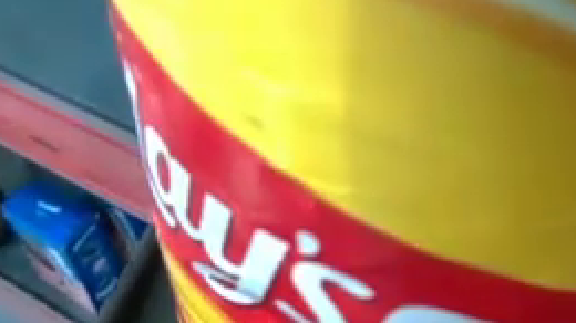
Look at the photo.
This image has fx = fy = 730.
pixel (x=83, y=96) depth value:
41 centimetres
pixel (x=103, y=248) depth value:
72 centimetres
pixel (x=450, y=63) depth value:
4 centimetres
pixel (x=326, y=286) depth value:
5 centimetres
